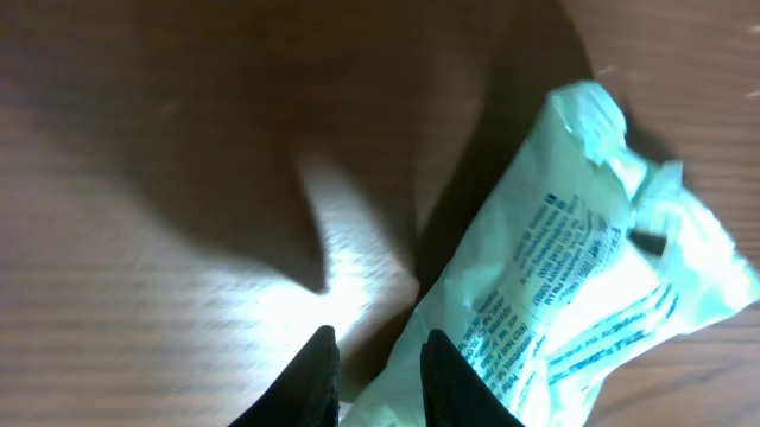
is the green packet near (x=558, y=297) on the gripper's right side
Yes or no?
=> yes
